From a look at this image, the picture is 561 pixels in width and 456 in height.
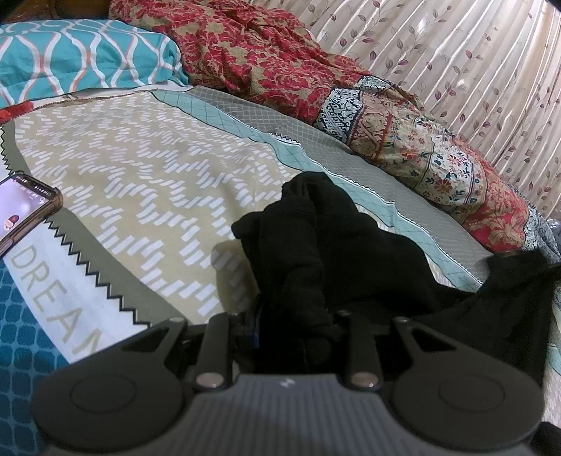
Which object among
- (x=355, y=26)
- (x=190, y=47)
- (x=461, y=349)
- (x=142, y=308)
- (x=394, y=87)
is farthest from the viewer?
(x=355, y=26)

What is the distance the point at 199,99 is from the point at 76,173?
1.064 feet

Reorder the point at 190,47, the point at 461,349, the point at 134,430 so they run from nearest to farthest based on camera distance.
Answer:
the point at 134,430 < the point at 461,349 < the point at 190,47

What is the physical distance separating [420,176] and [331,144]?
0.674ft

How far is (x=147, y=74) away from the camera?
1.268ft

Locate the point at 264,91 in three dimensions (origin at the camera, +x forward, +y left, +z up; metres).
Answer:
(0.486, 0.047, 0.312)

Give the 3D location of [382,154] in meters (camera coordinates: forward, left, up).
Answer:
(0.502, -0.201, 0.179)

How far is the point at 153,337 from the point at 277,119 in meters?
0.458

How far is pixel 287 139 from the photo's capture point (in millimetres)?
401

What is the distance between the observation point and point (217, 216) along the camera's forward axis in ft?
0.572

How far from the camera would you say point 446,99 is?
2.898ft

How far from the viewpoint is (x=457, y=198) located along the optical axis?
0.492 m

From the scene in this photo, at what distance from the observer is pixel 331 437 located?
4.0 cm

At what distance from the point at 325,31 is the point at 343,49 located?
0.130 m

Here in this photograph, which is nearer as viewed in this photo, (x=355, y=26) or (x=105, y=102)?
(x=105, y=102)

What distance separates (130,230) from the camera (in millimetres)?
134

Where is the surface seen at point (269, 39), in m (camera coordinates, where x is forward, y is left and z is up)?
(0.654, 0.055, 0.640)

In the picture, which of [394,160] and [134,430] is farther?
[394,160]

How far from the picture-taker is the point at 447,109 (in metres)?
0.913

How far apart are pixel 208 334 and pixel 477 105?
135.2 centimetres

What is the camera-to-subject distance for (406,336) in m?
0.076

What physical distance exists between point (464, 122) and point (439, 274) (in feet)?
3.521

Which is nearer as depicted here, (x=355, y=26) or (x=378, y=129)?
(x=378, y=129)
